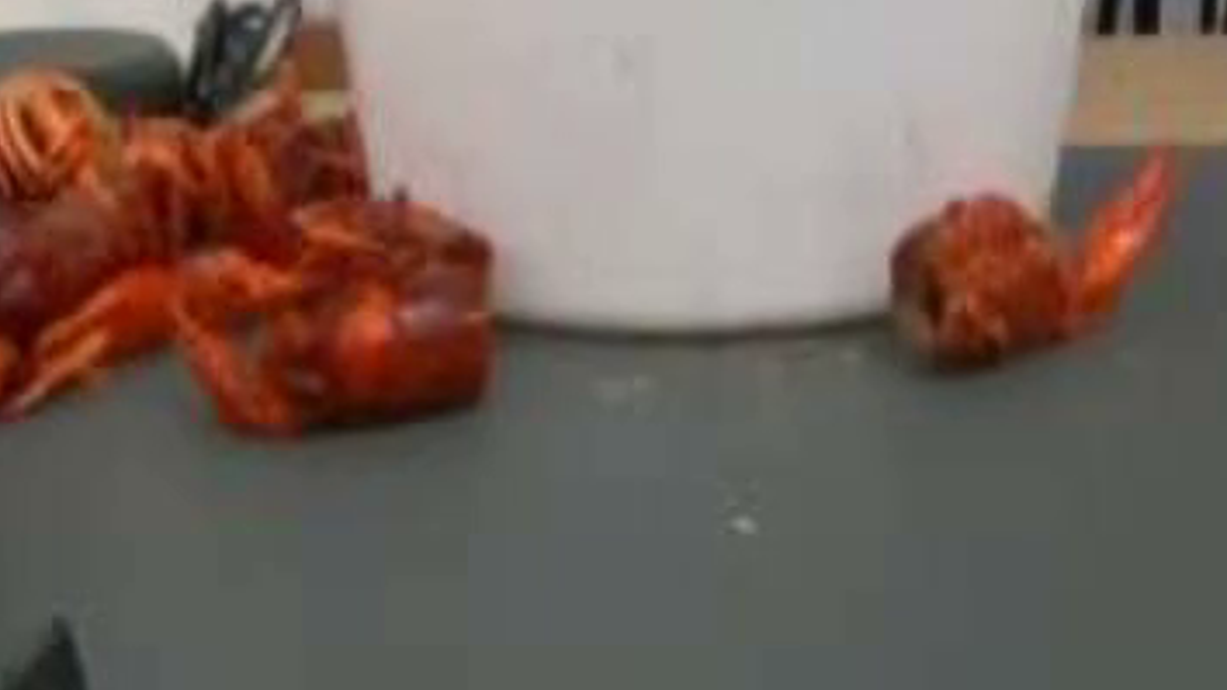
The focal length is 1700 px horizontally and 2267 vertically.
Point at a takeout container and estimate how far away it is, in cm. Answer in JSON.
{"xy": [688, 39], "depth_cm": 37.1}
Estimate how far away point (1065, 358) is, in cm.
38.3
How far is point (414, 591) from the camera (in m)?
0.29
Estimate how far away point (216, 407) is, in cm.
36.0
